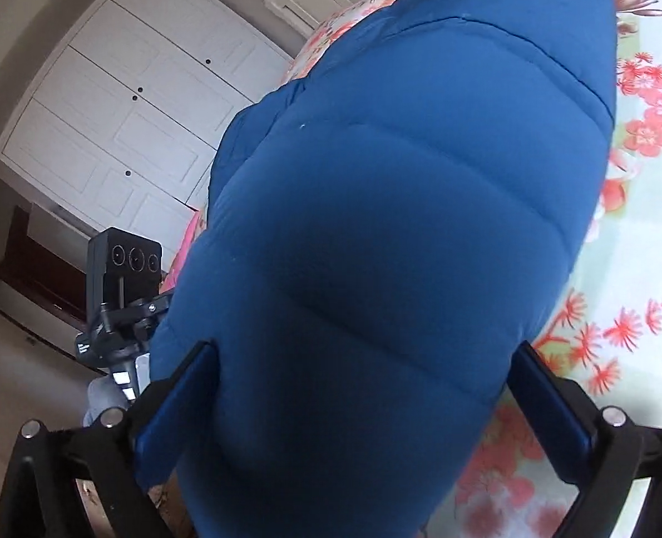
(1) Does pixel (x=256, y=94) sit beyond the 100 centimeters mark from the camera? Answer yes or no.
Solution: yes
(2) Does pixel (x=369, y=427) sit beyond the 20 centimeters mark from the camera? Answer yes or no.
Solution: no
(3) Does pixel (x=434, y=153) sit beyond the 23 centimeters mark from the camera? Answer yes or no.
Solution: no
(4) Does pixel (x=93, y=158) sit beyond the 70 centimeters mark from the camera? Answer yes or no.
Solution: yes
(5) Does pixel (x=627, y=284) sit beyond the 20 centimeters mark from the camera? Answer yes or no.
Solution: no
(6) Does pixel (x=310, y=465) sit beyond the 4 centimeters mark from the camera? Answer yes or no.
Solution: yes
